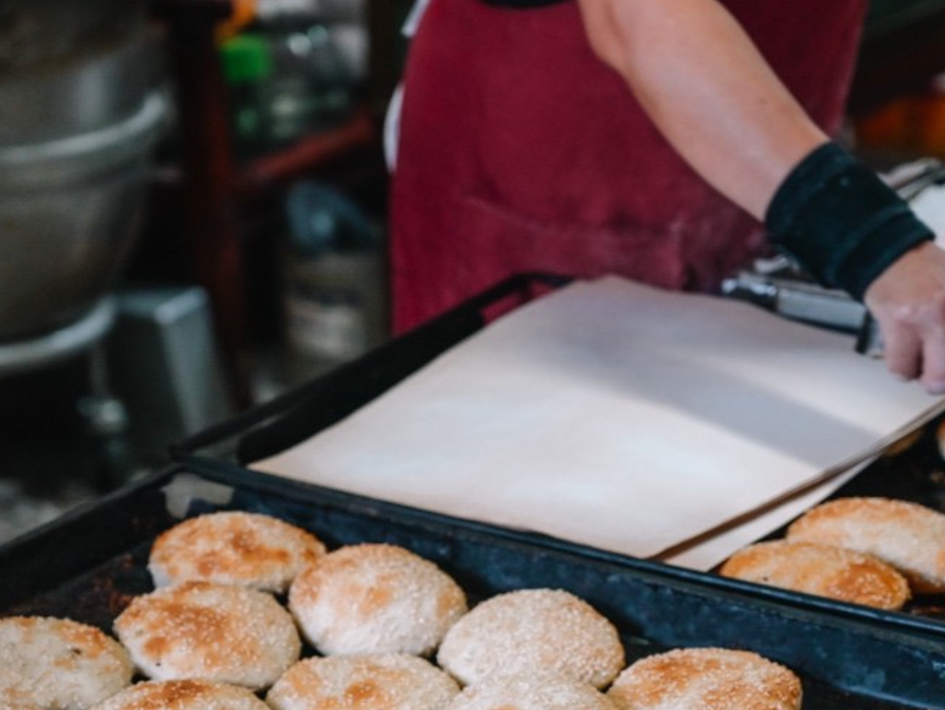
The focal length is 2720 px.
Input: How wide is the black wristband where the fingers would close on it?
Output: about 0.07 m
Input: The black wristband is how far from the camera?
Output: about 1.33 m
